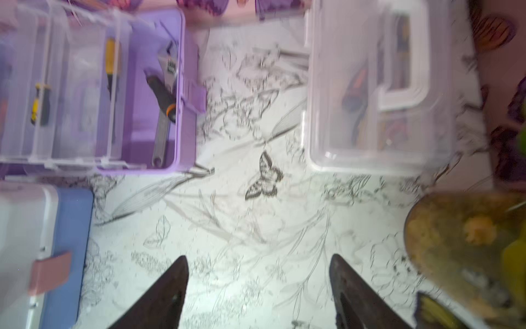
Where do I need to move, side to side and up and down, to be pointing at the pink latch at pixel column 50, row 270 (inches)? It needs 13.7 inches to the left and 7.9 inches down.
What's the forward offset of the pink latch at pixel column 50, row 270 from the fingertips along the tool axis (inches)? That'd be 5.2 inches.
